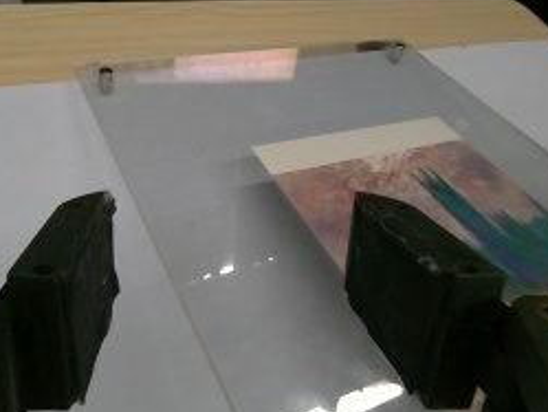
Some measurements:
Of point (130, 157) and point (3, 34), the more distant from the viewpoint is point (3, 34).
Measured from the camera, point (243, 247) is 23.5 cm away.
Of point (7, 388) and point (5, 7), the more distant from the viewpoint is point (5, 7).
